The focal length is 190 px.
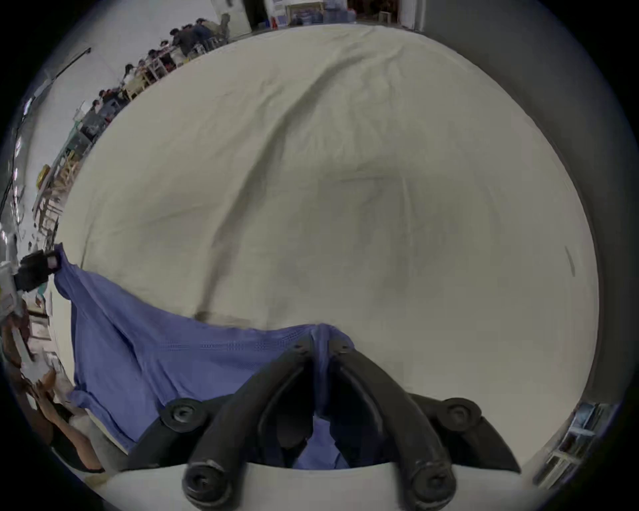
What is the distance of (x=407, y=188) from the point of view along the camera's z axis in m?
0.441

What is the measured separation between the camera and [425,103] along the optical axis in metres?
0.440
